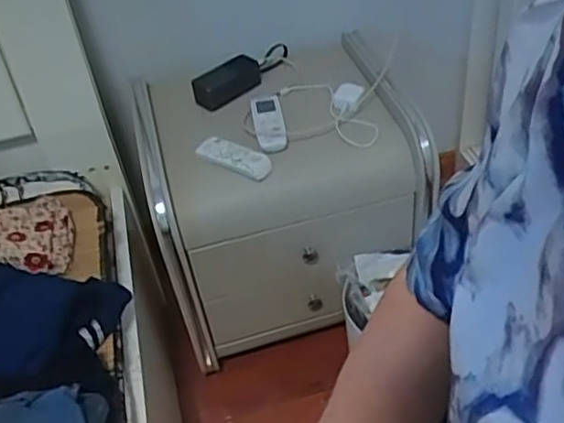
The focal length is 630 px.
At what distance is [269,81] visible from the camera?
135.0cm

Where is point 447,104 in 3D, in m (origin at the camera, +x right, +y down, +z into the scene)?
(0.377, -0.244, 1.431)

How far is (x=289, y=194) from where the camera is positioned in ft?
3.57

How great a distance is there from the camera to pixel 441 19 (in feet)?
4.18

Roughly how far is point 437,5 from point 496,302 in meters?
1.06

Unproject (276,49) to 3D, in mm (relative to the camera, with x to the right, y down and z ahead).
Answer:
(-12, -329, 1289)

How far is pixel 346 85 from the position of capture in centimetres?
117.8

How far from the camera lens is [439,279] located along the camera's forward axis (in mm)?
395

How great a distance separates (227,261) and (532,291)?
2.770 ft

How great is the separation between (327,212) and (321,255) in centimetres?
8.1

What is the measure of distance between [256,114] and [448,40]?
0.47 meters

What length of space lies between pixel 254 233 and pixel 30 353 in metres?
0.41

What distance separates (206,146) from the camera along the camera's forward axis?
1113 mm

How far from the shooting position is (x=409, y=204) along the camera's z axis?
117.7cm

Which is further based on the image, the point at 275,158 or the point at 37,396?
the point at 275,158

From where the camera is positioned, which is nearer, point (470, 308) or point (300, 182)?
point (470, 308)

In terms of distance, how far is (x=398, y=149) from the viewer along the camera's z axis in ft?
3.84

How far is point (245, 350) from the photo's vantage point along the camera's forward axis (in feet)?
4.24

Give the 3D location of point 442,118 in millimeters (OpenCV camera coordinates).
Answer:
(368, -213, 1437)

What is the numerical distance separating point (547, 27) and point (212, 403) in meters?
1.19

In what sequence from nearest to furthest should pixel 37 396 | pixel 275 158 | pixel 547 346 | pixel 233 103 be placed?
1. pixel 547 346
2. pixel 37 396
3. pixel 275 158
4. pixel 233 103

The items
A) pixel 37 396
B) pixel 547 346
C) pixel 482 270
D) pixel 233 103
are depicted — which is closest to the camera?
pixel 547 346
